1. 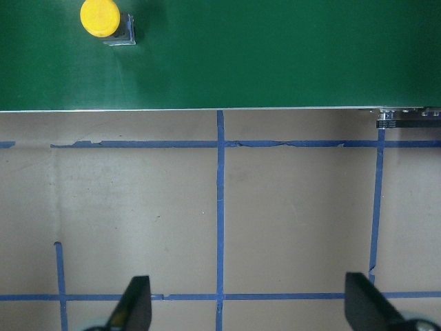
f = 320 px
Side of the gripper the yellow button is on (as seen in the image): left
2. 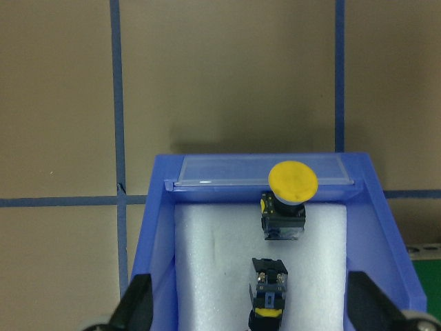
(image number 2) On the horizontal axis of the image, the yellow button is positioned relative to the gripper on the right.
